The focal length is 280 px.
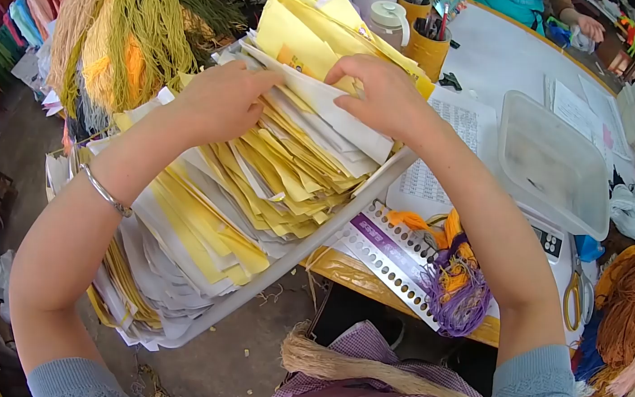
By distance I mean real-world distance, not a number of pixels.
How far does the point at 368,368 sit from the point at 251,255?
335 millimetres

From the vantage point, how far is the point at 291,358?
486 millimetres

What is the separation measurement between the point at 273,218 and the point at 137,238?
164 millimetres

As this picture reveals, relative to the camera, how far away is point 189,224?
293 millimetres

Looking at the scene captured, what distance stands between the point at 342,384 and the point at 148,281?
1.241ft

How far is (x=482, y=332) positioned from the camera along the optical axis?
1.135 ft

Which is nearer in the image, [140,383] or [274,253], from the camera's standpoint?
[274,253]

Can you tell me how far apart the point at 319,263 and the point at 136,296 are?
25.7cm

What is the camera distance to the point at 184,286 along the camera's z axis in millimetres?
278

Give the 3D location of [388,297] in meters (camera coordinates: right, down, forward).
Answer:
(0.104, 0.144, 0.379)

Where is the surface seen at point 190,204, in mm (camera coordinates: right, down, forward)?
(-146, 7, 298)

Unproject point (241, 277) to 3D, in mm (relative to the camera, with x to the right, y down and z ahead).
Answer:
(-86, 90, 300)

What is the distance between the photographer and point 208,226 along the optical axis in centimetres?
29.1

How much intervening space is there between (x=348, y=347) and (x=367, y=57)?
0.500m

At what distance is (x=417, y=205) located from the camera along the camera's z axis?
1.424ft

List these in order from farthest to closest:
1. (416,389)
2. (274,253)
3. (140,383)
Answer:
1. (140,383)
2. (416,389)
3. (274,253)

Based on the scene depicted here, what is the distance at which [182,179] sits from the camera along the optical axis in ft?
0.994

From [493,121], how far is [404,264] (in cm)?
35.9

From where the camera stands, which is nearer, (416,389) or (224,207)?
(224,207)

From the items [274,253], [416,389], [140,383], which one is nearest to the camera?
[274,253]

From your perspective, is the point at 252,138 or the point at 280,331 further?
the point at 280,331

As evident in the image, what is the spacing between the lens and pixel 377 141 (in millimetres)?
331

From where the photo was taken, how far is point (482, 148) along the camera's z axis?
46.2cm
